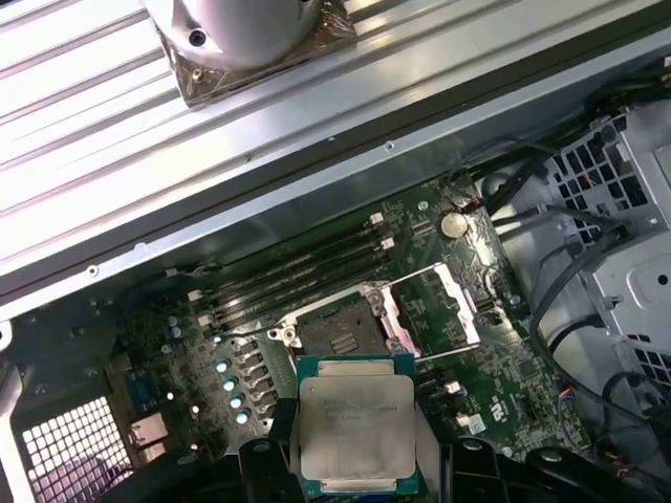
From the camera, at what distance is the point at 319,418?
15.4 centimetres

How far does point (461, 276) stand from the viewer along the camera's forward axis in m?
0.32

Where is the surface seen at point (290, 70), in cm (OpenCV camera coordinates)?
(-3.7, -16.2, 36.1)

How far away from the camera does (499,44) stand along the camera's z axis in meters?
0.35

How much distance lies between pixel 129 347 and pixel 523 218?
1.073ft

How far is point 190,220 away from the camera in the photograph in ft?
0.58

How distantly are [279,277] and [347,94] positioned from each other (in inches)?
6.65

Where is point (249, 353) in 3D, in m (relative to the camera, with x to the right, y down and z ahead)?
(-0.064, 0.074, 0.317)

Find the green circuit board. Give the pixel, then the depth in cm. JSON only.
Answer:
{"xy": [200, 335], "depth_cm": 32.2}

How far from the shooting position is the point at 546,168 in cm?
33.4

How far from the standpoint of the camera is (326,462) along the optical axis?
0.501ft

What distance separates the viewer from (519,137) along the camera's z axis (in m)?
0.30

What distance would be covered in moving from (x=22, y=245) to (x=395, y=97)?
346 mm

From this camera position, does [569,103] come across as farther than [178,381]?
No

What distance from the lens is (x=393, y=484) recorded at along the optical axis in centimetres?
15.4

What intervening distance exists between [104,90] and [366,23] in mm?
240

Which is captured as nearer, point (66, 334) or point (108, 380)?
point (66, 334)
